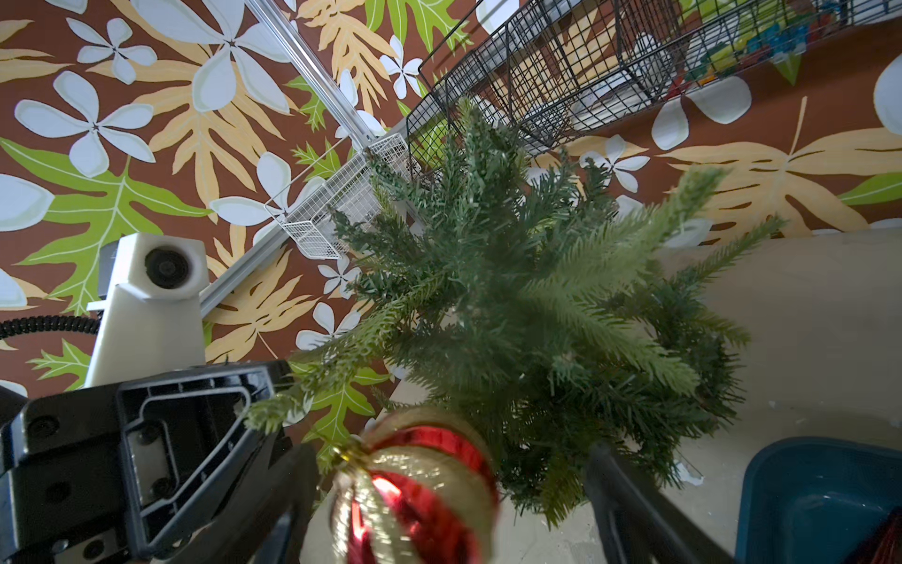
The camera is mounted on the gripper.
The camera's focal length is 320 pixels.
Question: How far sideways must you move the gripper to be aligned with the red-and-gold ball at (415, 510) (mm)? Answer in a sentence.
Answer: Taken left-right from the claw, the red-and-gold ball at (415, 510) is located 12 millimetres left.

